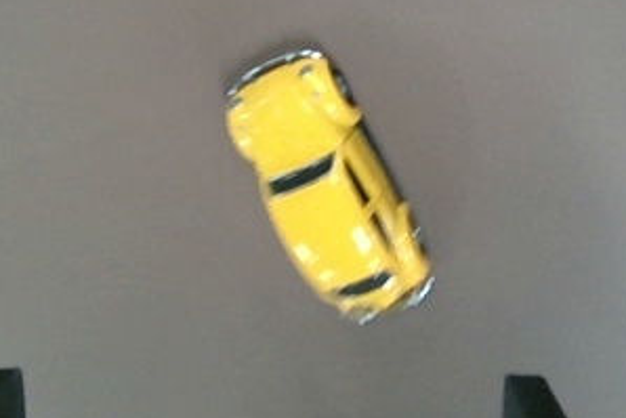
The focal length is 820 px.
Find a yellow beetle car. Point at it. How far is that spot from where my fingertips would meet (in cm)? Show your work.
Where the fingertips would meet: at (271, 391), depth: about 16.4 cm
Yellow beetle car: at (345, 223), depth: about 29.8 cm
Ahead = object depth - fingertip depth = 29.8 - 16.4 = 13.4 cm
Right of the fingertips: about 1.8 cm
Down from the fingertips: about -1.3 cm
Straight-line distance = sqrt(ahead^2 + right^2 + down^2) = sqrt(13.4^2 + 1.8^2 + (-1.3)^2) = 13.6 cm
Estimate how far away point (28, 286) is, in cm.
37.5
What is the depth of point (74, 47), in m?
0.337
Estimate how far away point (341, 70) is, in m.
0.320
